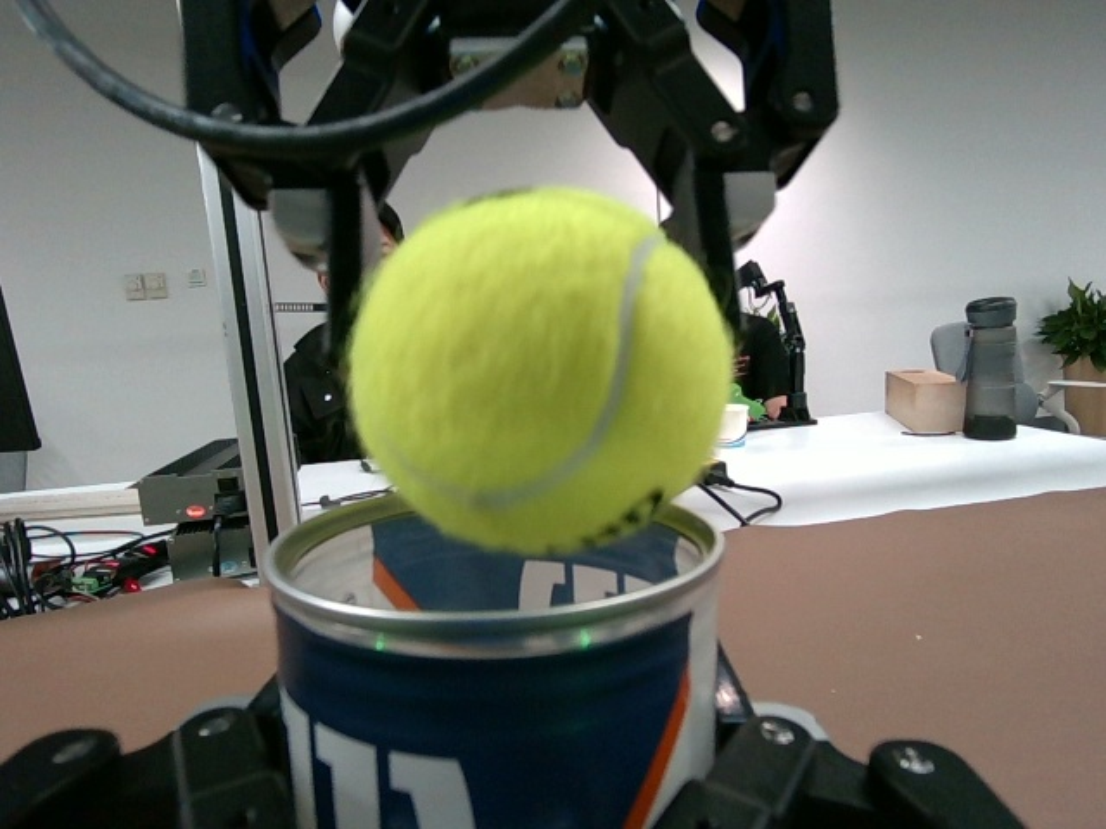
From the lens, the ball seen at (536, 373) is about 3.4 inches away.
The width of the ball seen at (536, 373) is 2.1 inches.
